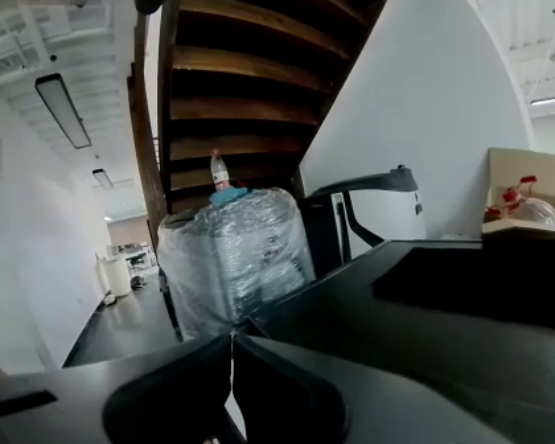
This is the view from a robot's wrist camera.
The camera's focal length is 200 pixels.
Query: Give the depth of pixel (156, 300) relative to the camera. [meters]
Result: 2.640 m
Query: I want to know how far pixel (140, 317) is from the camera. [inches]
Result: 79.4 in
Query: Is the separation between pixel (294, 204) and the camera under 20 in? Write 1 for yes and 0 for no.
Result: 0
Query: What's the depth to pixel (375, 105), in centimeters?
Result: 128.0 cm
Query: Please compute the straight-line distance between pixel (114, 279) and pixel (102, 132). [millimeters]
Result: 2732 mm
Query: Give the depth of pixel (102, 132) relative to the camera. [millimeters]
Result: 2038 mm
